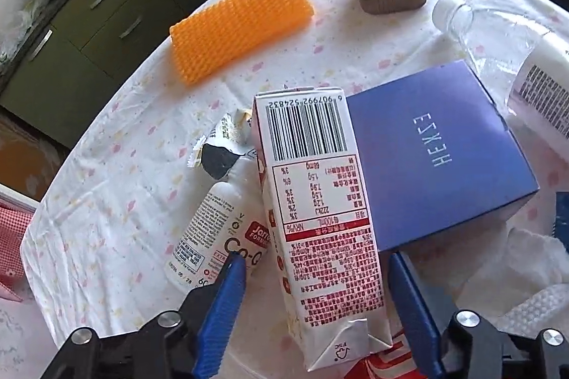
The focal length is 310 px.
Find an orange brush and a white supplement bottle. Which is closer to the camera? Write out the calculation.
Orange brush: pixel (240, 23), depth ≈ 24.6 cm
White supplement bottle: pixel (214, 224), depth ≈ 15.5 cm
Compare the depths: 15.5 < 24.6
Closer: white supplement bottle
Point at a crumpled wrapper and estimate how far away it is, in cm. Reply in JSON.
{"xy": [225, 144], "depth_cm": 18.6}
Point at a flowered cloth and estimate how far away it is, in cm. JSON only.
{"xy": [113, 174], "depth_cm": 26.6}
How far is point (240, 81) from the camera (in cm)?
25.4
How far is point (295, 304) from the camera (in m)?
0.108
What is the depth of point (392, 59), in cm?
21.5
